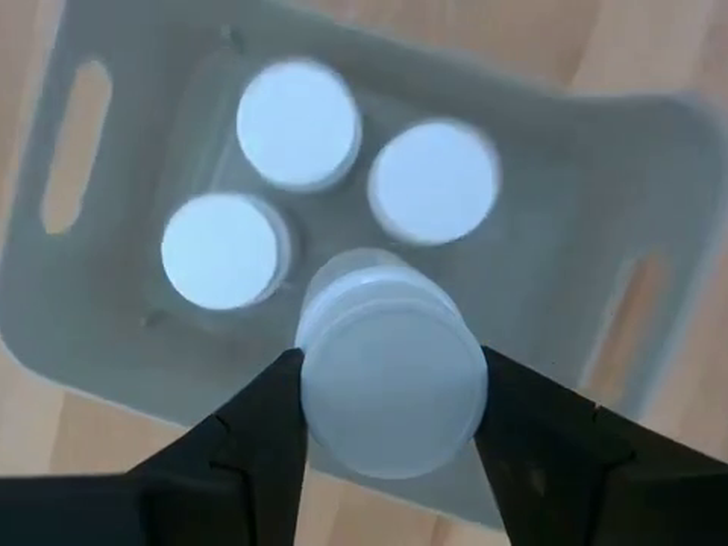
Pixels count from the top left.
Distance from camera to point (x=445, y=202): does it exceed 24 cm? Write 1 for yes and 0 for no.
0

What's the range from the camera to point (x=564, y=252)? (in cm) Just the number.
21.7

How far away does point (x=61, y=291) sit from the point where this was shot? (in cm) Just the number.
16.4

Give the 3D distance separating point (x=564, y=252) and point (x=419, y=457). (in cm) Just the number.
15.0

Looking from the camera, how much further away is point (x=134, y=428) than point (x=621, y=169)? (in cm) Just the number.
4.5

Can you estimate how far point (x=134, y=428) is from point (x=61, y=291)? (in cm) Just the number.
9.4

